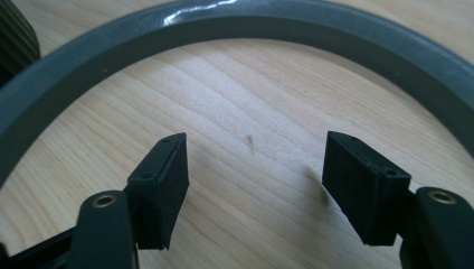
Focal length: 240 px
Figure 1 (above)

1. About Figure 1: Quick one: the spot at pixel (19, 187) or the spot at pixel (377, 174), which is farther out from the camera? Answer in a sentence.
It's the spot at pixel (19, 187).
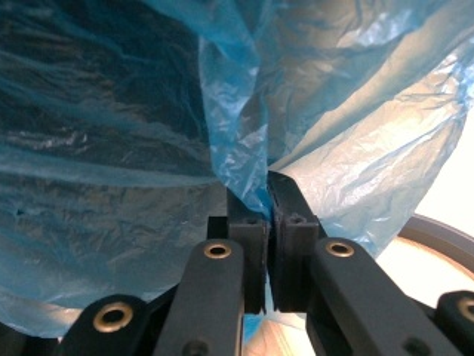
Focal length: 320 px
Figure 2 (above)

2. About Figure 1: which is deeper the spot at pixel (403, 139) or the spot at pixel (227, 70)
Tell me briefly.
The spot at pixel (227, 70).
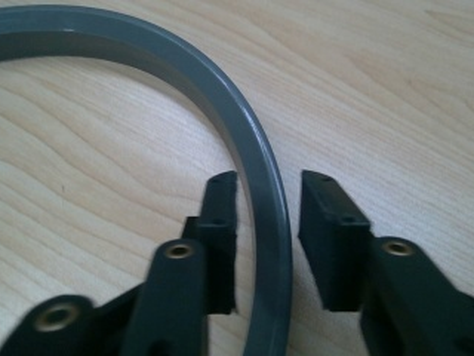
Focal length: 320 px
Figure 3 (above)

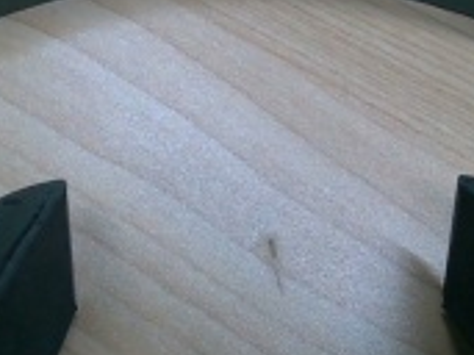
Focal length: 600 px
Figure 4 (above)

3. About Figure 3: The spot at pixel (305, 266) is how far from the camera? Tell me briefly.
Close to 0.102m.
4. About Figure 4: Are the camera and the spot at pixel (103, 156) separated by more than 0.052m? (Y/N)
Y
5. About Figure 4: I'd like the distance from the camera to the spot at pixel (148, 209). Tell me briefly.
Somewhere near 0.114m.
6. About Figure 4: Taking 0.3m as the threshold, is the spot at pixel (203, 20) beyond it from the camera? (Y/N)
N
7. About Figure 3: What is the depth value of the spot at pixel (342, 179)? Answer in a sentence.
It's 0.137m away.
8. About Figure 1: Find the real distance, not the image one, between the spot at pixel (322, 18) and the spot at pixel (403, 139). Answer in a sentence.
The distance is about 0.076m.
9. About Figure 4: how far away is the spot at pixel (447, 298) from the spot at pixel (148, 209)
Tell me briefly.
Estimated: 0.056m.
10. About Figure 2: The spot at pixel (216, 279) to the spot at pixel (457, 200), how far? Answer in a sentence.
That's roughly 0.315m.
